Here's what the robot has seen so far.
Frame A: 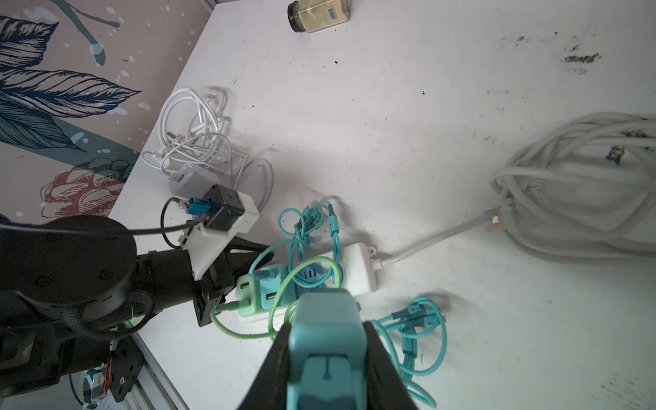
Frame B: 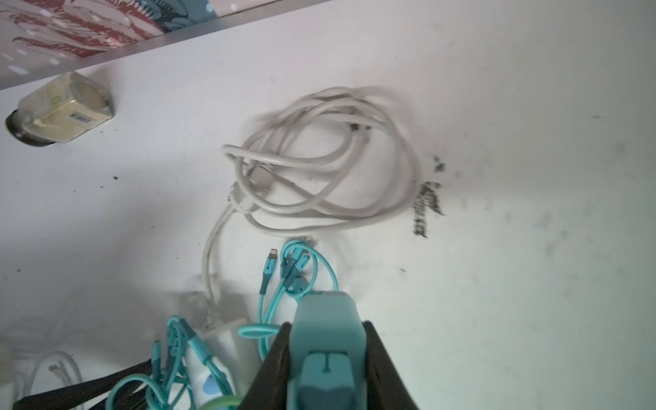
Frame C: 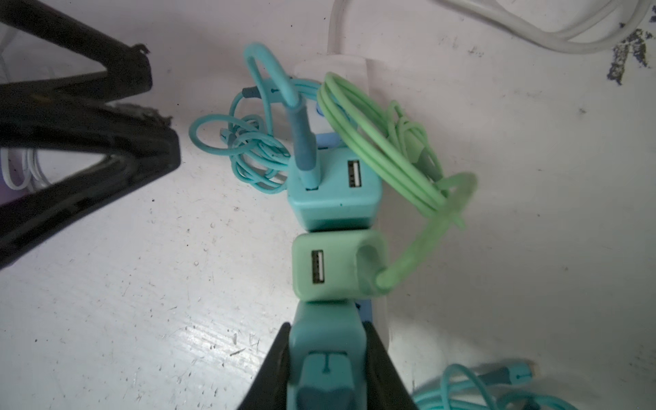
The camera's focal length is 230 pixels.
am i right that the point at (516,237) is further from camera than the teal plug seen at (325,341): Yes
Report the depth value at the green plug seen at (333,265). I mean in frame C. 92 mm
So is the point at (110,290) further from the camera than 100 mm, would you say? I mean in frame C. Yes
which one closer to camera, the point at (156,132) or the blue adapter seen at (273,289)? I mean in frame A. The blue adapter seen at (273,289)
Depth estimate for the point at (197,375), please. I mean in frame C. 162 mm
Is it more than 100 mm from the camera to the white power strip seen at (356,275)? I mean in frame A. Yes
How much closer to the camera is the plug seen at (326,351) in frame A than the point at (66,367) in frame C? 98 mm
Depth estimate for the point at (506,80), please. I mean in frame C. 173 mm
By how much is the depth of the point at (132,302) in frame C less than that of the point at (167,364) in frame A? 192 mm
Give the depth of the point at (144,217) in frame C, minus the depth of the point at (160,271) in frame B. -67 mm
